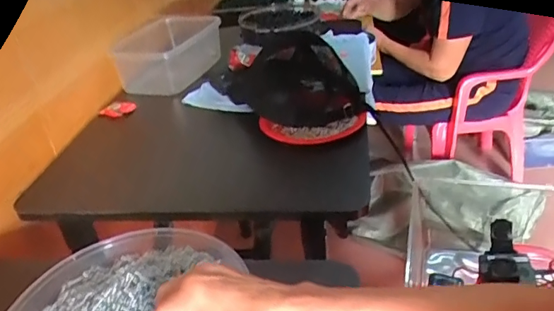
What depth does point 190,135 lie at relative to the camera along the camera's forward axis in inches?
38.00

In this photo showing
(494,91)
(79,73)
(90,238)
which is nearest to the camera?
(90,238)

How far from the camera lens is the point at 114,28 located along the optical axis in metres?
0.93

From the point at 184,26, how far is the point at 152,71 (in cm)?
19.1

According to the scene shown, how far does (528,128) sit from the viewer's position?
175.9 cm

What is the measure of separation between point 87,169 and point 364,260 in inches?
35.32

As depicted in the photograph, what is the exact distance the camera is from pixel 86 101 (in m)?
0.89

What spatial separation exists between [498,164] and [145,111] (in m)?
1.66

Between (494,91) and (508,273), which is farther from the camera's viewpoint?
(494,91)

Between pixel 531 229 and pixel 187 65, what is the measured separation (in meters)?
1.18

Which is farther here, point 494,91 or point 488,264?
point 494,91

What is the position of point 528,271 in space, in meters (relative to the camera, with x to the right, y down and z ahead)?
(0.408, 0.188, 0.767)

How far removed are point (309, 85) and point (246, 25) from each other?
31.8cm

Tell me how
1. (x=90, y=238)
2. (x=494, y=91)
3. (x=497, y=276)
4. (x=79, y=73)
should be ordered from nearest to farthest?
(x=90, y=238)
(x=497, y=276)
(x=79, y=73)
(x=494, y=91)

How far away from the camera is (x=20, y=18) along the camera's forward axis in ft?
2.42

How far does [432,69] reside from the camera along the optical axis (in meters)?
1.44

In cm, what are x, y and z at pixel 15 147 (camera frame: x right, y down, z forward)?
(-41.3, -1.3, 75.0)

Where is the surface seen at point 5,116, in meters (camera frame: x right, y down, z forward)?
(-0.421, -0.061, 0.735)

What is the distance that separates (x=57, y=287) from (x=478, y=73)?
134.8cm

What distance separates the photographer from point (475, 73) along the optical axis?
57.72 inches

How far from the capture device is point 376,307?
359 millimetres

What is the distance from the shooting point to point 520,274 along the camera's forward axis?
29.98 inches
